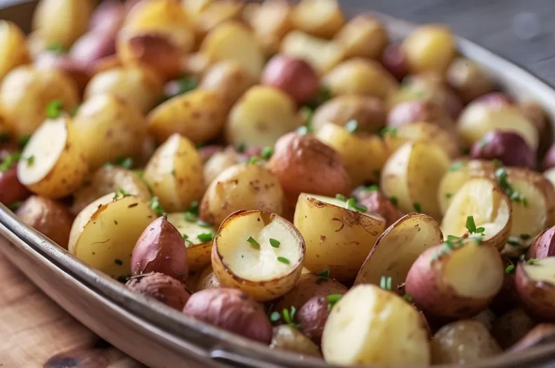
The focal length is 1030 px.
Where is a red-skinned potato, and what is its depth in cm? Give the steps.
Location: (456, 278)
Edges: (406, 292), (503, 264)
Span in pixels = √((503 - 406)² + (292 - 264)²) = 101 px
True span ≈ 4.0 cm
Distance from the camera = focal length · true span / span in pixels = 1030 · 4.0 / 101 = 40.8 cm
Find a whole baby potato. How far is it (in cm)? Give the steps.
Location: (230, 312)
Edges: (189, 298), (271, 328)
Span in pixels = √((271 - 189)² + (328 - 298)²) = 87 px
True span ≈ 3.5 cm
Distance from the camera = focal length · true span / span in pixels = 1030 · 3.5 / 87 = 41.4 cm
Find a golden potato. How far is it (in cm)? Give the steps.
Location: (258, 254)
Edges: (216, 235), (300, 272)
Span in pixels = √((300 - 216)² + (272 - 235)²) = 92 px
True span ≈ 3.9 cm
Distance from the camera = focal length · true span / span in pixels = 1030 · 3.9 / 92 = 43.7 cm
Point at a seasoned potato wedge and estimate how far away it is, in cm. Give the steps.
Location: (374, 330)
Edges: (326, 323), (427, 337)
Span in pixels = √((427 - 326)² + (337 - 323)²) = 102 px
True span ≈ 3.9 cm
Distance from the camera = focal length · true span / span in pixels = 1030 · 3.9 / 102 = 39.4 cm
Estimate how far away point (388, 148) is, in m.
0.570
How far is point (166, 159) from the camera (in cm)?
52.8
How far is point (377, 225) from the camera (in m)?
0.460
